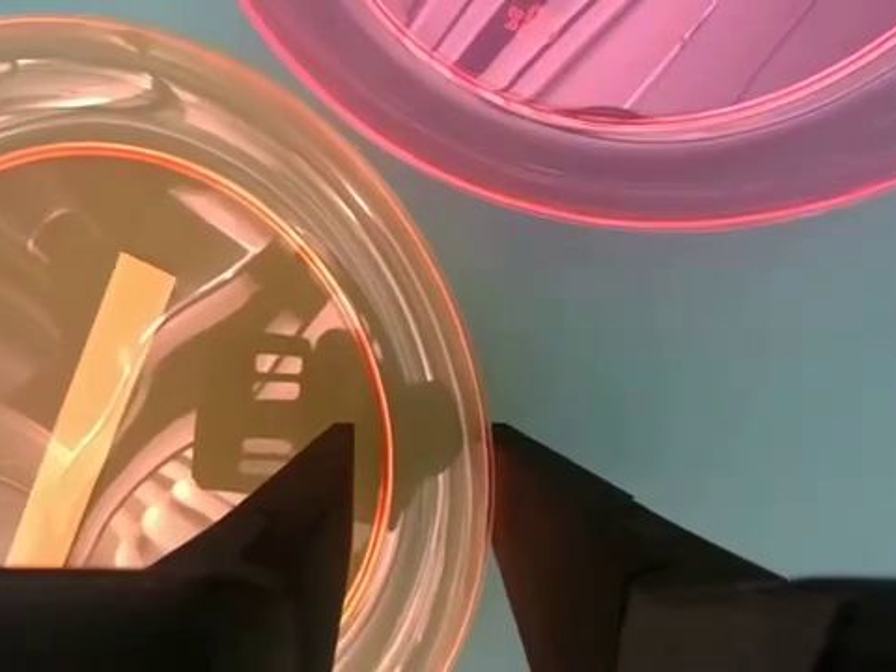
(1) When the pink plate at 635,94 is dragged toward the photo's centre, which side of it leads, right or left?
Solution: Left
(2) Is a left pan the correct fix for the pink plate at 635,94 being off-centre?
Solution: No
